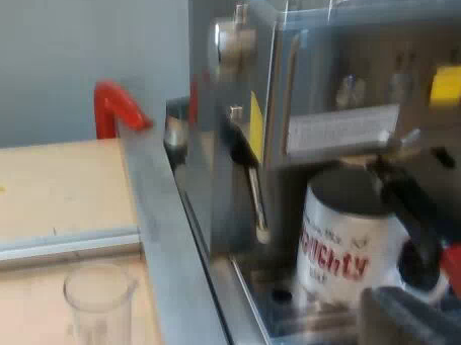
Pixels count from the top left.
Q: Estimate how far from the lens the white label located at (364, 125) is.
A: 0.385 m.
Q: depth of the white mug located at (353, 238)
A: 0.480 m.
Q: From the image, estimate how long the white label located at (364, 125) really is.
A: 0.071 m.
